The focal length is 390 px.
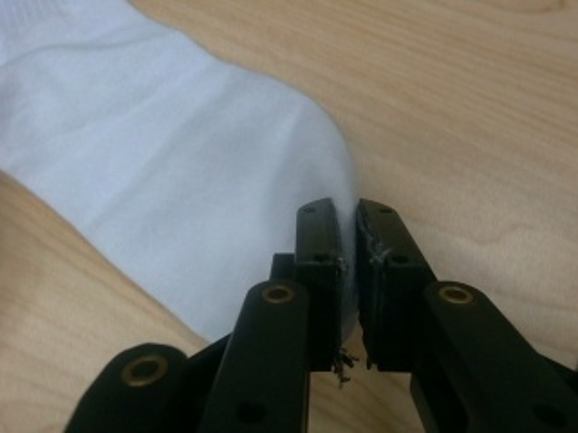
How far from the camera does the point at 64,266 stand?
13.8cm

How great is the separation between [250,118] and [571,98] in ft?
0.393

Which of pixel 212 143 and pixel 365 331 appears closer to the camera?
pixel 365 331

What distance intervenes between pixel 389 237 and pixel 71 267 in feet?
0.364

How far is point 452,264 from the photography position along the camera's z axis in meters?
0.128

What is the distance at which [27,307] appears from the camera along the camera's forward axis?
0.441 ft

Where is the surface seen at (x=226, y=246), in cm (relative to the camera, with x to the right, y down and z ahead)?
(-1.9, 0.9, 12.0)

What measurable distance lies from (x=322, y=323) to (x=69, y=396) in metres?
0.096

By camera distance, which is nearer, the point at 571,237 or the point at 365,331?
the point at 365,331

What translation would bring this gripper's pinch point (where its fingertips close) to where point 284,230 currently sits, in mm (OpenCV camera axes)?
(-15, -2, 6)

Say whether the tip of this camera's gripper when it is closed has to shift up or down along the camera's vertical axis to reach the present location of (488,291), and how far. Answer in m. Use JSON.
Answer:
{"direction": "down", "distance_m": 0.018}

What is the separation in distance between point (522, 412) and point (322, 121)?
9.7cm

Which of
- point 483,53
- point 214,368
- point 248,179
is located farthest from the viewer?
point 483,53

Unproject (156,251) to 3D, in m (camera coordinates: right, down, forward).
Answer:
(-0.040, 0.011, 0.121)

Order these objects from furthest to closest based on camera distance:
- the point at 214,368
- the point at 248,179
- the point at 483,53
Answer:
the point at 483,53, the point at 248,179, the point at 214,368

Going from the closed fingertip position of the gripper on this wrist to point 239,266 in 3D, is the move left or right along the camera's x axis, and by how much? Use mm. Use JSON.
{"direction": "left", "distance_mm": 28}

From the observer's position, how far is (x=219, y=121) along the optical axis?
13.7 cm

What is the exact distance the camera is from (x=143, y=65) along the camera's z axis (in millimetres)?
151

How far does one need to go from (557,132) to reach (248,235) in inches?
4.62

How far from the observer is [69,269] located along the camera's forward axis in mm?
137

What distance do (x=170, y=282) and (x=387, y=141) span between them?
89 millimetres

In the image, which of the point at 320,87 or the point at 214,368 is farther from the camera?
the point at 320,87

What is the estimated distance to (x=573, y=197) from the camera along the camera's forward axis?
131mm

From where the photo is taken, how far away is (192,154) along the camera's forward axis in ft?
0.439

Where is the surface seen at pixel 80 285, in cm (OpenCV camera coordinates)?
(-7.1, 2.4, 13.5)

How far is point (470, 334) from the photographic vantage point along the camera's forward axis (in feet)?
0.195

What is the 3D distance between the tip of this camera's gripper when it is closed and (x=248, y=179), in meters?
0.035
